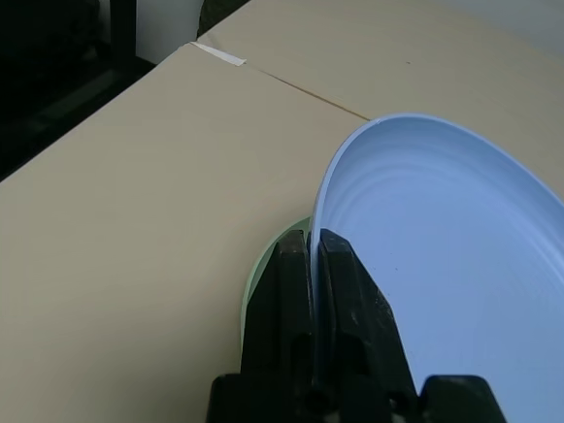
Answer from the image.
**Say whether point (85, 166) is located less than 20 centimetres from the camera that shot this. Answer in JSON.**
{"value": false}

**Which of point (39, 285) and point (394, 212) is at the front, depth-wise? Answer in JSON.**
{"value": "point (394, 212)"}

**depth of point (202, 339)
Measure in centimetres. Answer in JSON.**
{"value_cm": 20.1}

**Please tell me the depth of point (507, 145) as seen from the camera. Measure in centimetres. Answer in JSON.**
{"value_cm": 46.3}

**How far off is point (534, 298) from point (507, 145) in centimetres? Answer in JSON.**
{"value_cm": 34.7}

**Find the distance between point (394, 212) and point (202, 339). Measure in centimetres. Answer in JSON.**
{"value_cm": 11.8}

